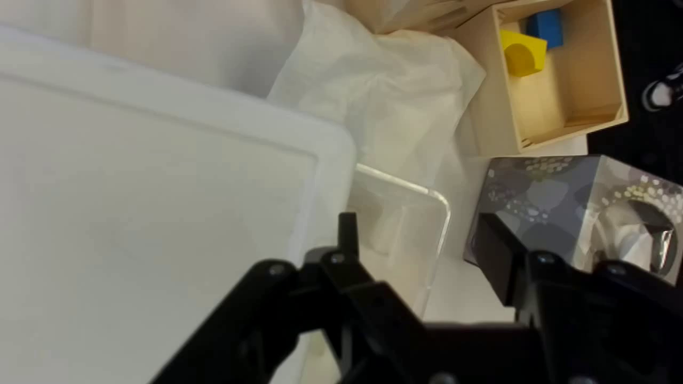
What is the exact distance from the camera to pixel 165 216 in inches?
6.70

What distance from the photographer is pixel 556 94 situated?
43.3 cm

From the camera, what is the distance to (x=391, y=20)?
299 mm

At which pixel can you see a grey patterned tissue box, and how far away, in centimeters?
(539, 206), 33.5 centimeters

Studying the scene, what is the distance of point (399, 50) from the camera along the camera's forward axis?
0.334 meters

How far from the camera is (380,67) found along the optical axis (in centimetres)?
33.5

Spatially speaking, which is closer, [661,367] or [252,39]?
[661,367]

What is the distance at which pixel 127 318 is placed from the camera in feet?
0.557

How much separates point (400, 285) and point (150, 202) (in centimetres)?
28.2

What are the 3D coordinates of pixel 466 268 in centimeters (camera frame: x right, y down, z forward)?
(13.0, 8.0, 41.6)

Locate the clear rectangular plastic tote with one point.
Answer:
(426, 215)

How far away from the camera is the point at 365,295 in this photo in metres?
0.098

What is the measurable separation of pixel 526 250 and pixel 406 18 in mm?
232

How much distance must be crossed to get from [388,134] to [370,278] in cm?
27.0

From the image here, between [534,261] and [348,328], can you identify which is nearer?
[348,328]

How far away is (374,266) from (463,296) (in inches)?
4.26

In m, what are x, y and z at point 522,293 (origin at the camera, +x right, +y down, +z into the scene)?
(0.059, 0.033, 0.131)

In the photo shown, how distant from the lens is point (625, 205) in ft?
0.980

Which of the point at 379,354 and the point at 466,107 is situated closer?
the point at 379,354
